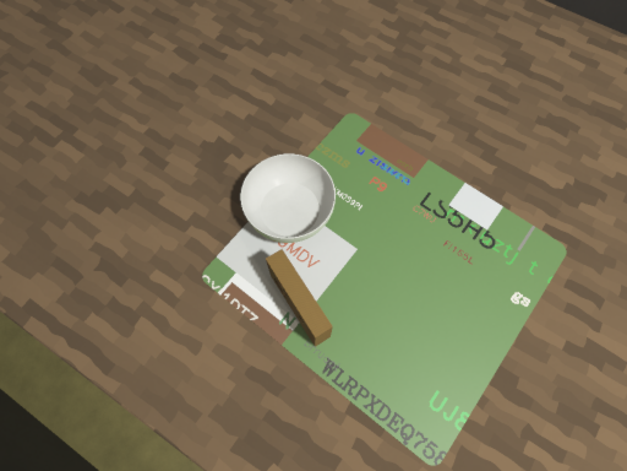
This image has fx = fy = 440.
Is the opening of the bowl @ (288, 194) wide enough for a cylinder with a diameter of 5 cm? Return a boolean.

True

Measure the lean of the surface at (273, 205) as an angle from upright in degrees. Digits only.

90

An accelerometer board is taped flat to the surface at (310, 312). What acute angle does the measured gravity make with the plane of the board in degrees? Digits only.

89

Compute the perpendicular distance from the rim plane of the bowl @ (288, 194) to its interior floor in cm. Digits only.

4

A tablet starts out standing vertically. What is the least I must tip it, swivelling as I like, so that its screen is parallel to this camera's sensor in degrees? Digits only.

68

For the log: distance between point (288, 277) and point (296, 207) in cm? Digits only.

12

